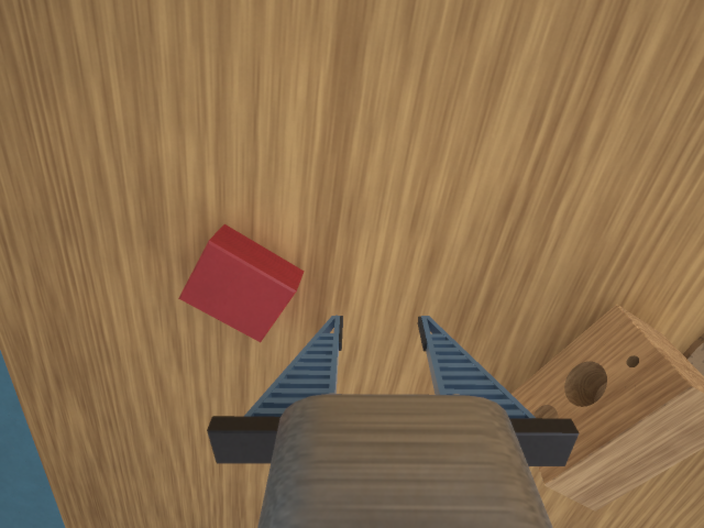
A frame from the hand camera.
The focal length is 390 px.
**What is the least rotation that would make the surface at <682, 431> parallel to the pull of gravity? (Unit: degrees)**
90

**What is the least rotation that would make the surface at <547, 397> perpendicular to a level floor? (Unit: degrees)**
0

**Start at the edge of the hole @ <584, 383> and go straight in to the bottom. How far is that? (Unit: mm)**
22

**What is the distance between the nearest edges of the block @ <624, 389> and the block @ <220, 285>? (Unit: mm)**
154

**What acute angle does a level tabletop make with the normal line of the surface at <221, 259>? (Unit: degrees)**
89

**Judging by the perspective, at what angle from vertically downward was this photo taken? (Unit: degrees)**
28

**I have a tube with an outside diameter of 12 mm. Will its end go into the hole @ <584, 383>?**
yes

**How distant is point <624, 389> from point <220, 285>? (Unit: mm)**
203

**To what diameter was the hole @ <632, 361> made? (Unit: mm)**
6

